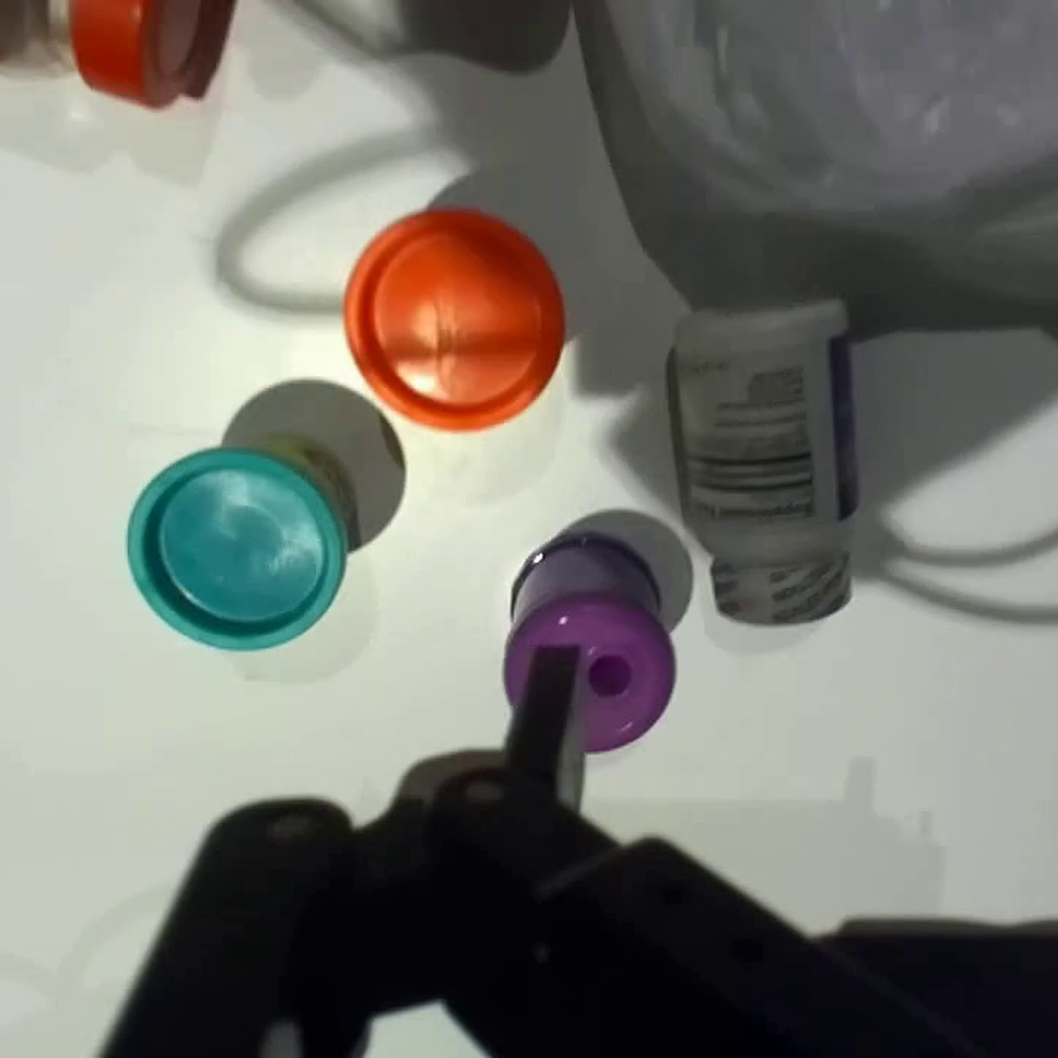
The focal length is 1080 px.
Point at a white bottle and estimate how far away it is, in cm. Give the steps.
Location: (766, 429)
Edge pixels: (753, 311), (777, 624)
Span in pixels = √((777 − 753)² + (624 − 311)²) = 314 px
True span ≈ 8.4 cm
Distance = focal length × true span ÷ span in pixels = 1080 × 8.4 ÷ 314 = 28.9 cm
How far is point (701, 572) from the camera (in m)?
0.333
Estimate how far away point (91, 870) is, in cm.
34.3
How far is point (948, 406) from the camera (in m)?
0.327
